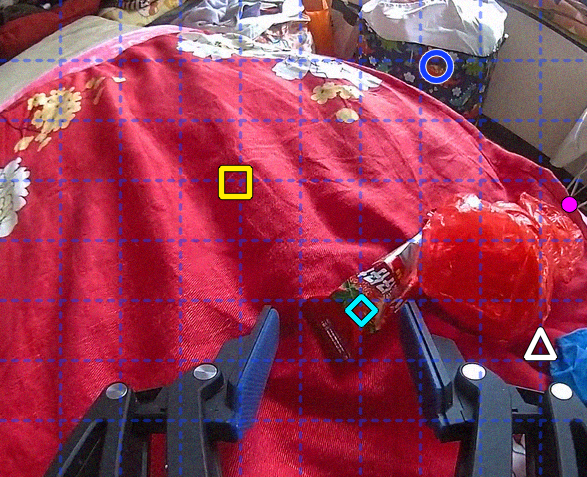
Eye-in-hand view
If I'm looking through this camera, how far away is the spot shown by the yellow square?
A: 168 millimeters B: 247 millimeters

A: 168 millimeters

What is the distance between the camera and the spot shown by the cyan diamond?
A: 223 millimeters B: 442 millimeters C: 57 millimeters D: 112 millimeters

D: 112 millimeters

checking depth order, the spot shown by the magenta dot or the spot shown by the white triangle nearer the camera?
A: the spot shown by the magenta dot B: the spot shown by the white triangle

B: the spot shown by the white triangle

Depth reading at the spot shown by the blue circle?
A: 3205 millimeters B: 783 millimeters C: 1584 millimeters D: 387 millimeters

B: 783 millimeters

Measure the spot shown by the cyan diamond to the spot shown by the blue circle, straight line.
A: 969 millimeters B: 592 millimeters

A: 969 millimeters

